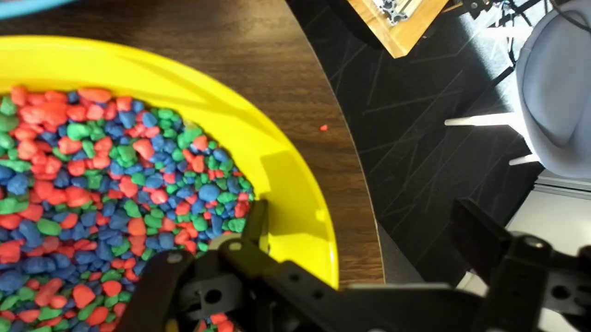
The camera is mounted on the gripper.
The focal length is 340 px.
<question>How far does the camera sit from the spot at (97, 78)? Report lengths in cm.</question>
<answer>Approximately 14.3 centimetres.</answer>
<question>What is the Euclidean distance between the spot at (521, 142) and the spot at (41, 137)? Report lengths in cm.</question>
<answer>Approximately 210.5 centimetres.</answer>
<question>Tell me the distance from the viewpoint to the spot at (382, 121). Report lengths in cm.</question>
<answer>Approximately 147.7 centimetres.</answer>
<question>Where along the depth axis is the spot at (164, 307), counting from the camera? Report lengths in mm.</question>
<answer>Approximately 86 millimetres.</answer>
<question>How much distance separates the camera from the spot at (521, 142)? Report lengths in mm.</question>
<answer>Approximately 1802 millimetres.</answer>
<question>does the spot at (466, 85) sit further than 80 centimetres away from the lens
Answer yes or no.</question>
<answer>Yes.</answer>
